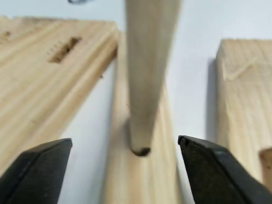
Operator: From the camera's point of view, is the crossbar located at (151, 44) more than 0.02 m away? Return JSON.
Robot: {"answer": true}
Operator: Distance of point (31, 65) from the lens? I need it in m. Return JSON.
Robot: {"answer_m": 0.158}
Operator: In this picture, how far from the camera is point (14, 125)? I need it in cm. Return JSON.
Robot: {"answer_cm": 11.4}
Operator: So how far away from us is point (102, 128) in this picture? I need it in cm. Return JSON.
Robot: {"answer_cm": 13.0}
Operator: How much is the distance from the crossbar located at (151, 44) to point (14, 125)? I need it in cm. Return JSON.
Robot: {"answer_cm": 11.6}
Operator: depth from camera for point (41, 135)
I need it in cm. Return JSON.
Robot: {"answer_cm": 11.1}
